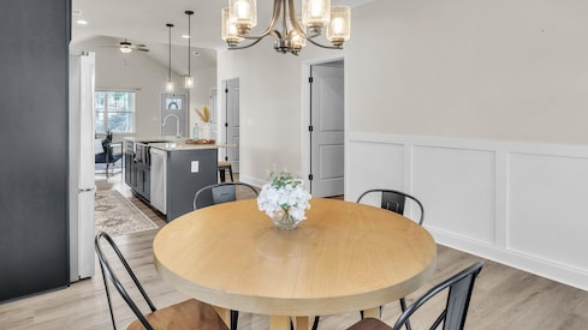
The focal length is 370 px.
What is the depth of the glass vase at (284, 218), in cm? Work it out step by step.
Edges: (276, 212), (293, 228)
Actual size ≈ 10.7 cm
Size in pixels = √((293 − 276)² + (228 − 212)²) = 23 px
Distance from the camera = focal length × actual size / size in pixels = 370 × 10.7 / 23 = 172.1 cm
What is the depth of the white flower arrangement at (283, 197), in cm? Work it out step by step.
Edges: (283, 172), (283, 228)
Actual size ≈ 24.5 cm
Size in pixels = 228 − 172 = 56 px
Distance from the camera = focal length × actual size / size in pixels = 370 × 24.5 / 56 = 161.9 cm
